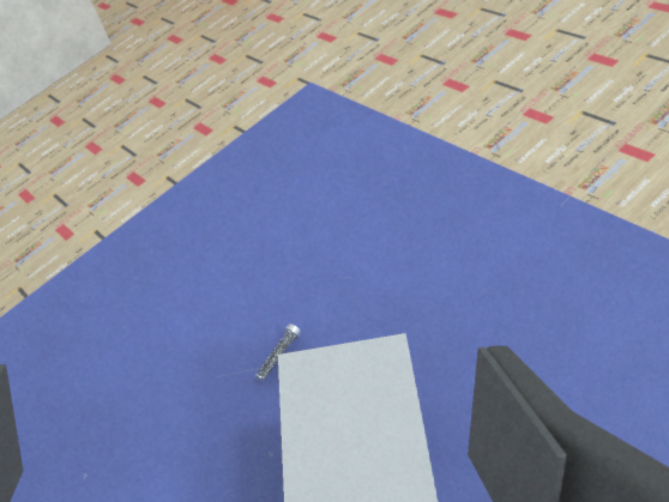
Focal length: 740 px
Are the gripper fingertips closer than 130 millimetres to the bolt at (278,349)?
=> no
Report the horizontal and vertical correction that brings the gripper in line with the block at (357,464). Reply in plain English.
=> Needs 41 millimetres to the right and 75 millimetres down to point at the block at (357,464).
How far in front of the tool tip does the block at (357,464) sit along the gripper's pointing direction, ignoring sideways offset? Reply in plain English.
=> About 91 millimetres along the axis.
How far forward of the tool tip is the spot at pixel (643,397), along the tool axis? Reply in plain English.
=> 133 millimetres.
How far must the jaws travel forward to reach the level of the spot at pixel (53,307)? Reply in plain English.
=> 269 millimetres more.
